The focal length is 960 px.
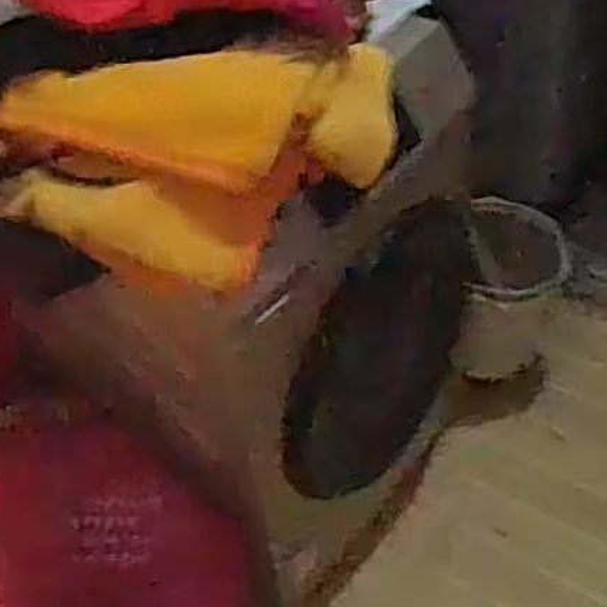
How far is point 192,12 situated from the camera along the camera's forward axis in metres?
1.129

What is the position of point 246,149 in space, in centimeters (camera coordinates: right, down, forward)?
(-6.5, -17.3, 107.1)

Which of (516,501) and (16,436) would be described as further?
(516,501)

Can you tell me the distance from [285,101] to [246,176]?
94 mm

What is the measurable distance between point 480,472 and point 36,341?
0.776m

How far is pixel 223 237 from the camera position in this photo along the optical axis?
109.9 cm

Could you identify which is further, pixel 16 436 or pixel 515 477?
pixel 515 477

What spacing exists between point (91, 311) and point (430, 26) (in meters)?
0.623

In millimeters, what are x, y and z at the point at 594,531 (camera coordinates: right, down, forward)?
(483, 377, 1606)

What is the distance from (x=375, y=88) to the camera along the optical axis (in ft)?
3.629

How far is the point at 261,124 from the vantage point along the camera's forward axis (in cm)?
105.9

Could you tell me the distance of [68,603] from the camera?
1.389m

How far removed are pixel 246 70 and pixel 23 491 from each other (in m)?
0.694

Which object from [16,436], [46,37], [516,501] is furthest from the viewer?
[516,501]

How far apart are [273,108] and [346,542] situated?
0.772 metres

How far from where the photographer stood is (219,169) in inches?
41.61

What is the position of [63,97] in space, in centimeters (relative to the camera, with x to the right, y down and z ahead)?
(-25.9, -22.2, 102.2)

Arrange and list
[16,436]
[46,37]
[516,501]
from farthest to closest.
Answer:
[516,501], [16,436], [46,37]

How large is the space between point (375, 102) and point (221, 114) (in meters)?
0.183

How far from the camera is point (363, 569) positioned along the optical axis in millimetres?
1561

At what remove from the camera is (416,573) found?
1573mm

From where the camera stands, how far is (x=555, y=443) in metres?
1.654
